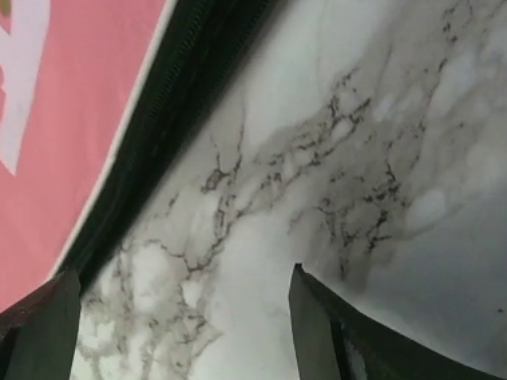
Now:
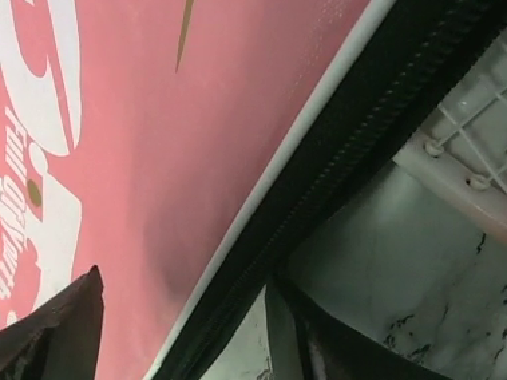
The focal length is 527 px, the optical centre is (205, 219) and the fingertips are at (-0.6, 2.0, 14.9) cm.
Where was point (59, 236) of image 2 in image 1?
[26, 48]
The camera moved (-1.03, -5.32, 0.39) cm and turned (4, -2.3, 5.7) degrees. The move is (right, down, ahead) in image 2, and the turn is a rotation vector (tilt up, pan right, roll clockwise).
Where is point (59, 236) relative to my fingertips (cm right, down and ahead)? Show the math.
Same point in image 1: (26, 48)
Lens distortion: small
Corrected for the turn = (26, 48) rotated by (-4, 2.3, -5.7) degrees = (39, 107)
Shift in y = 107 − 236 = -129 px
Pixels from centre = 107 − 219 = -112 px
Depth = (focal length × move down − pixels from centre × move ahead) ÷ shift = (527 × (-5.32) − (-112) × 0.39) ÷ (-129) = (-2803.64 − (-43.68)) ÷ (-129) = -2759.96 ÷ (-129) = 21.4 cm
Right of the camera = (x − centre x) × depth ÷ focal length = (59 − 205) × 21.4 ÷ 527 = -5.9 cm
Down from the camera = (y − centre y) × depth ÷ focal length = (236 − 219) × 21.4 ÷ 527 = 0.7 cm
From the fingertips = (right, down, depth) − fingertips = (-5.9, 0.7, 21.4) − (-0.6, 2.0, 14.9) = (-5.3, -1.3, 6.5) cm
Would closing now pinch that exact spot? no
